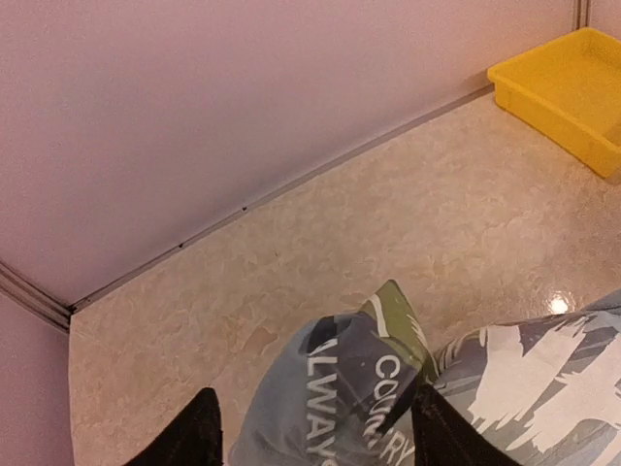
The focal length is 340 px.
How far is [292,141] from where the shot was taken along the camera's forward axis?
477 millimetres

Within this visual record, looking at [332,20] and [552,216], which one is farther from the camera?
[332,20]

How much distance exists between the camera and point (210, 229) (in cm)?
51.1

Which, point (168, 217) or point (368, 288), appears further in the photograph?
point (168, 217)

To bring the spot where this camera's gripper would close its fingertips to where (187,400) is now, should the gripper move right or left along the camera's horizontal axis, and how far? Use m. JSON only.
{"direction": "left", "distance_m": 0.141}

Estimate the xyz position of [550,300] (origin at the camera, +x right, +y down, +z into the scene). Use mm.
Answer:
(242, 67, 284)

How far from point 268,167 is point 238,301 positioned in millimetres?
201

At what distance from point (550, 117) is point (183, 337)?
22.09 inches

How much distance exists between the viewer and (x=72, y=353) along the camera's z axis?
43.2 centimetres

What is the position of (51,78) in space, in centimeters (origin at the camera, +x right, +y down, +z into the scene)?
(-29.5, -17.7, 28.3)

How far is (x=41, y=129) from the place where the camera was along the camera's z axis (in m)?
0.314

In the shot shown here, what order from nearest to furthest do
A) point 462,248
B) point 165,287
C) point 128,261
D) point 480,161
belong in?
1. point 462,248
2. point 480,161
3. point 165,287
4. point 128,261

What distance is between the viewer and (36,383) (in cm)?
37.6

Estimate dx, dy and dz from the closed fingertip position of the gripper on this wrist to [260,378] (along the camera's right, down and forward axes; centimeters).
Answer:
(-5.4, 10.1, 24.1)

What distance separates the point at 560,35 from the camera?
1.630 ft

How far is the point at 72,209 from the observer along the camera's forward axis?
0.403m

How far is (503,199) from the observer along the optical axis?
0.372m

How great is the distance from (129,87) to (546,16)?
71.8cm

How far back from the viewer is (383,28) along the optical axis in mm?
400

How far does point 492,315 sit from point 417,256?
0.105 metres

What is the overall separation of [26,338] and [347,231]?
1.760 ft

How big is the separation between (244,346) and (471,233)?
0.935 feet

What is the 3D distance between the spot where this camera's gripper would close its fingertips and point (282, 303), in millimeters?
291

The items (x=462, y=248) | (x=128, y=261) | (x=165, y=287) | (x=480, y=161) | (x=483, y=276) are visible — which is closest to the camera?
(x=483, y=276)

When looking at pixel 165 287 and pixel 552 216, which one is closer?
pixel 552 216

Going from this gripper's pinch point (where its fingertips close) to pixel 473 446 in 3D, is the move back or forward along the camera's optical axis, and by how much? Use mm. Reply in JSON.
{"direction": "back", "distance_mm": 36}

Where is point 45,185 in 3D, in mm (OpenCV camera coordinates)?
(-358, -64, 362)
